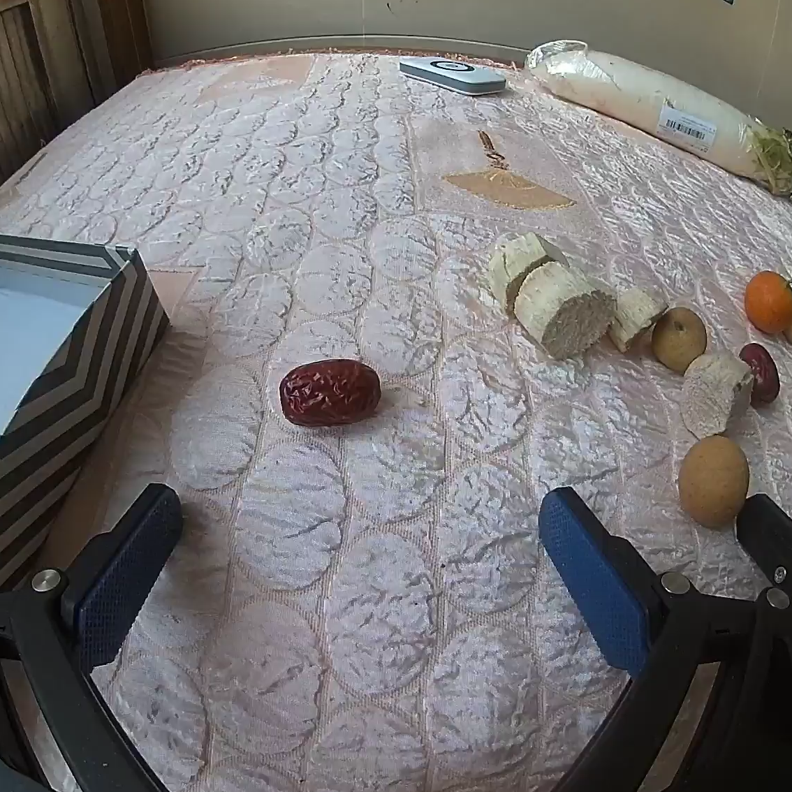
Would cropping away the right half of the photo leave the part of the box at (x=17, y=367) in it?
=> yes
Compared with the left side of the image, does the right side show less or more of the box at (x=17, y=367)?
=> less
